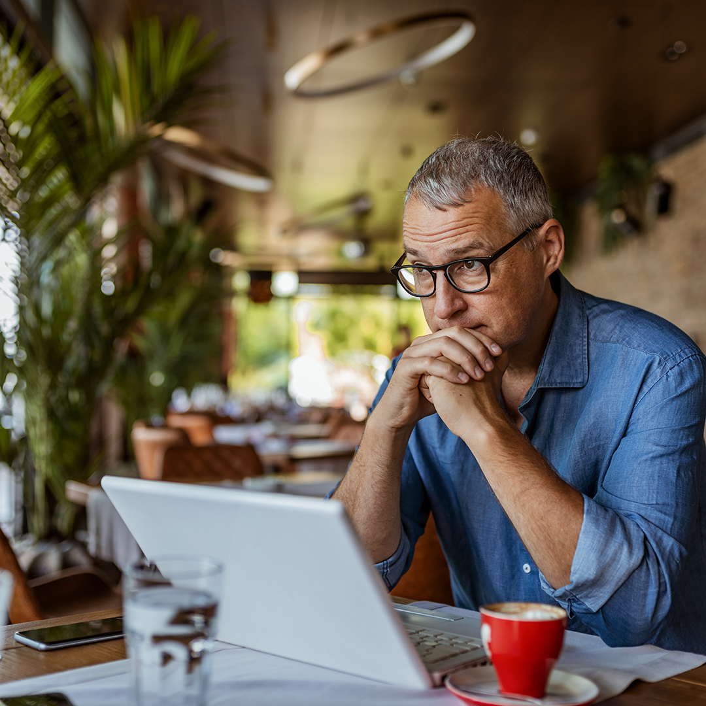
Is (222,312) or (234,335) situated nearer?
(222,312)

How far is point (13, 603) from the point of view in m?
1.34

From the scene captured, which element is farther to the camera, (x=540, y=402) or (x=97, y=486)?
(x=97, y=486)

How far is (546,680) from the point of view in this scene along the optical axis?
0.68 metres

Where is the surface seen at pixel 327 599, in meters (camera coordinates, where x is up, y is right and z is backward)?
(-0.22, -0.02, -0.68)

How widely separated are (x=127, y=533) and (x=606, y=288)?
7.23 metres

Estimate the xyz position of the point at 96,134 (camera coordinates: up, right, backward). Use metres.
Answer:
(0.88, -1.04, -3.04)

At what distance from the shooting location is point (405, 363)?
1186 mm

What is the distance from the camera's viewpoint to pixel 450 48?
4.95 metres

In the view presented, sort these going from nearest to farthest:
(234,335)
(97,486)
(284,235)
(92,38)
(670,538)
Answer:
(670,538) → (97,486) → (92,38) → (284,235) → (234,335)

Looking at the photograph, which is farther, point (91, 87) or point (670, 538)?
point (91, 87)

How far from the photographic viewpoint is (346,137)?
26.6 feet

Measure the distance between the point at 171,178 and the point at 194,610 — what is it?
31.2 feet

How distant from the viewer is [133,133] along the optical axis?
3.20m

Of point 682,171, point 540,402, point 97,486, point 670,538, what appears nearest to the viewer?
point 670,538

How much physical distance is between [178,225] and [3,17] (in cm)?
160

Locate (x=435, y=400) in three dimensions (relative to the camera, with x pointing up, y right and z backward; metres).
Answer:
(-0.07, 0.12, -1.12)

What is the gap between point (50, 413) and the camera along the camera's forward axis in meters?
3.24

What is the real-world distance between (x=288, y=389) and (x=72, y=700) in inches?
610

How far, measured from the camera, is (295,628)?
2.52 ft

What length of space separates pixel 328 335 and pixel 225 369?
7.96 ft

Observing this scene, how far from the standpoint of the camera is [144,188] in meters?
9.43

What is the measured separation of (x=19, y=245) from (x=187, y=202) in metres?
7.82
